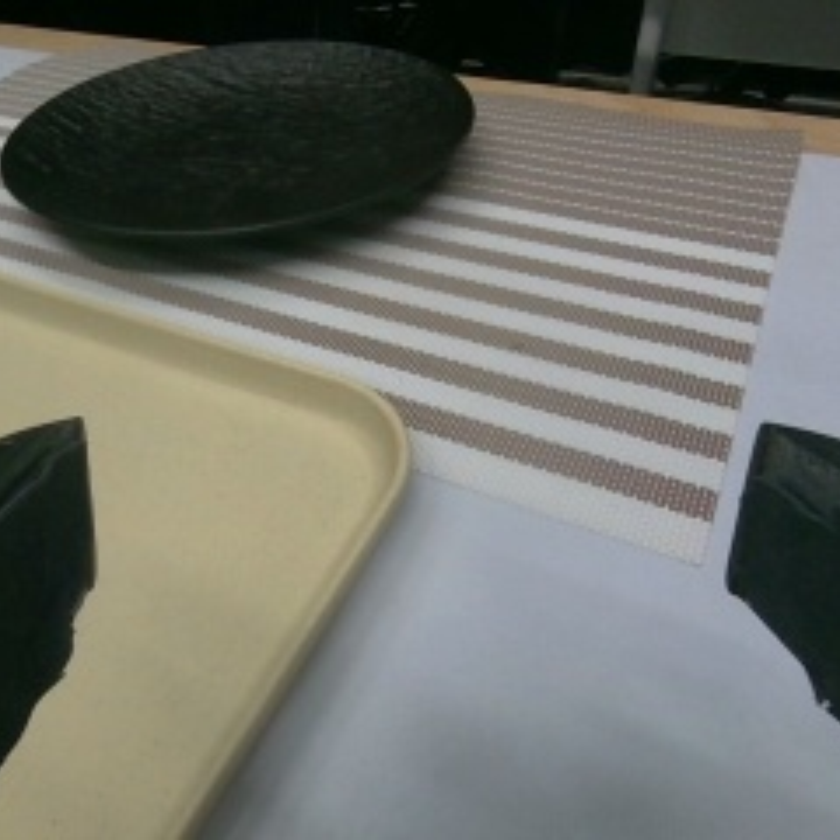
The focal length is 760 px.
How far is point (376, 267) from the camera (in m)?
0.283
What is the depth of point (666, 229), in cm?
29.1
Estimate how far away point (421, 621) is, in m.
0.174
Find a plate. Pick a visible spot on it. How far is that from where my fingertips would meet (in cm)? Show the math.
Where the fingertips would meet: pixel (394, 463), depth ~ 11.2 cm
Plate: pixel (239, 138), depth ~ 35.8 cm
Forward = object depth - fingertip depth = 35.8 - 11.2 = 24.6 cm
Right of the fingertips ~ -5.4 cm
Down from the fingertips ~ -13.9 cm
Straight-line distance = sqrt(forward**2 + right**2 + down**2) = sqrt(24.6**2 + (-5.4)**2 + (-13.9)**2) = 28.8 cm
